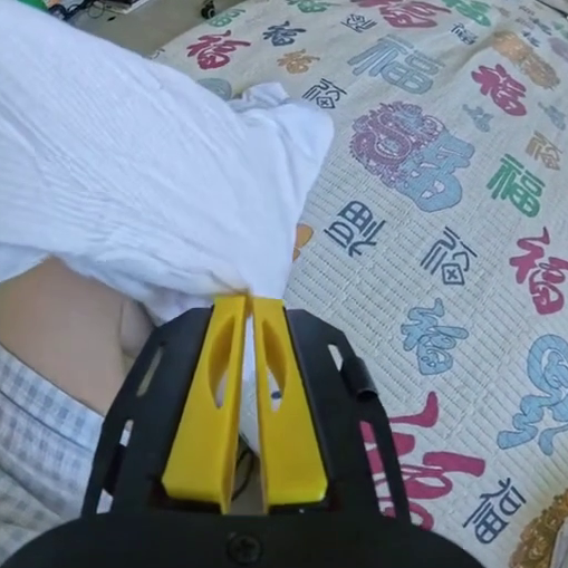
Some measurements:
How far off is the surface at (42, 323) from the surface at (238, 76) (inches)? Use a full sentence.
A straight line from the surface at (238, 76) to the surface at (42, 323) would be 20.0 inches long.

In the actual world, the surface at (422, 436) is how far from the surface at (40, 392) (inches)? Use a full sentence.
The distance separating the surface at (422, 436) and the surface at (40, 392) is roughly 17.6 inches.

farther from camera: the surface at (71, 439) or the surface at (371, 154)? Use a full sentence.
Comparing the surface at (71, 439) with the surface at (371, 154), the object at greater depth is the surface at (371, 154).

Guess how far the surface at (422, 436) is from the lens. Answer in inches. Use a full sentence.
The scene depth at the surface at (422, 436) is 13.3 inches.

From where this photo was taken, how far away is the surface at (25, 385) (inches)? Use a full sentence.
From where the picture was taken, the surface at (25, 385) is about 10.1 inches away.

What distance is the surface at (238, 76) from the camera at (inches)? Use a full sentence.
Along the camera's viewing axis, the surface at (238, 76) is 19.7 inches out.

